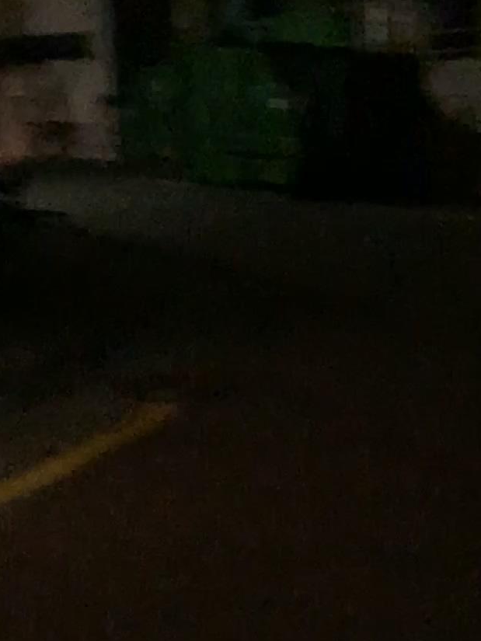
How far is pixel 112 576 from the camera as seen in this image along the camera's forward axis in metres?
4.00

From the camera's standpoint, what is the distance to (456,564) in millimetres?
4100

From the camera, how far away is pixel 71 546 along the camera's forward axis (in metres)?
4.26

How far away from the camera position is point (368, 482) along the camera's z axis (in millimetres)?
4944

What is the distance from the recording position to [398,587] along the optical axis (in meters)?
3.90

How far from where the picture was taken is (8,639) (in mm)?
3503

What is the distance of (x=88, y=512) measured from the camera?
15.2ft
